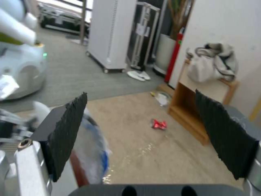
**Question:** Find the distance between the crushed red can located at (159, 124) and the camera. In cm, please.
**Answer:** Maybe 110.0 centimetres.

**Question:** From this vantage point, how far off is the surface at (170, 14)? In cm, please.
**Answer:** About 231.1 centimetres from the camera.

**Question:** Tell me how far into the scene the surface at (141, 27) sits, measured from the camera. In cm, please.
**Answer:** The surface at (141, 27) sits about 196.5 centimetres away.

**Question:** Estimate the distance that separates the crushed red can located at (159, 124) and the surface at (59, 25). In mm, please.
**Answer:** It comes to 2451 millimetres.

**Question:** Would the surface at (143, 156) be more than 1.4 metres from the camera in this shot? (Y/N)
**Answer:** N

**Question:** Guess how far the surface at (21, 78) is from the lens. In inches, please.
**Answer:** It's about 33.6 inches away.

